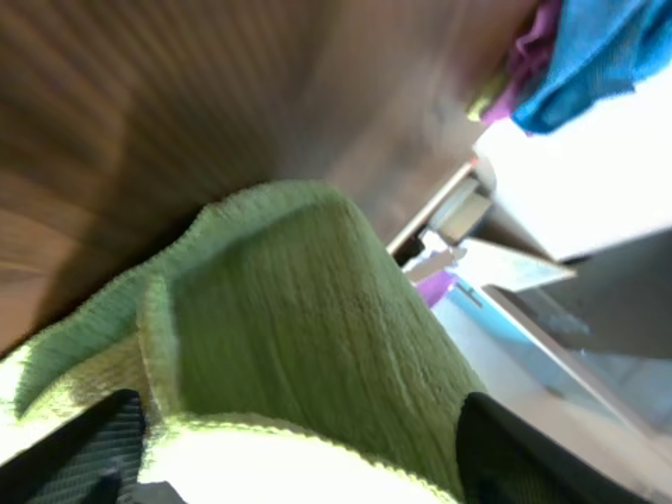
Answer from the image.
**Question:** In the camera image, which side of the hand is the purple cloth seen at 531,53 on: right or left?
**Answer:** right

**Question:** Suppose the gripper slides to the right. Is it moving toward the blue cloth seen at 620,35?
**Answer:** yes

